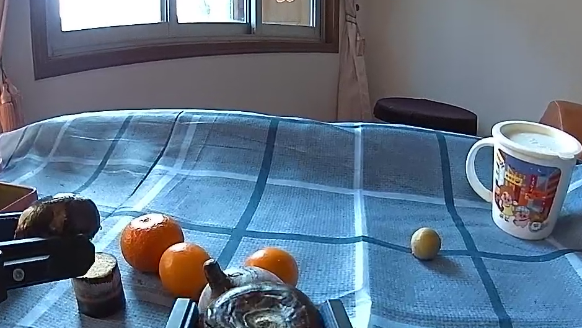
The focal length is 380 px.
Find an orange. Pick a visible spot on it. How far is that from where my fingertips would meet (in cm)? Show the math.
Where the fingertips would meet: at (258, 315), depth: about 12.9 cm
Orange: at (145, 238), depth: about 26.0 cm
Ahead = object depth - fingertip depth = 26.0 - 12.9 = 13.1 cm
Right of the fingertips: about -7.8 cm
Down from the fingertips: about -1.7 cm
Total distance = sqrt(ahead^2 + right^2 + down^2) = sqrt(13.1^2 + (-7.8)^2 + (-1.7)^2) = 15.3 cm
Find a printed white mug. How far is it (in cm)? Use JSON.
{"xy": [535, 156], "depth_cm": 26.6}
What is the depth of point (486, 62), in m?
1.90
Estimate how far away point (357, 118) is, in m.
2.38
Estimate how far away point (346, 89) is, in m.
2.35
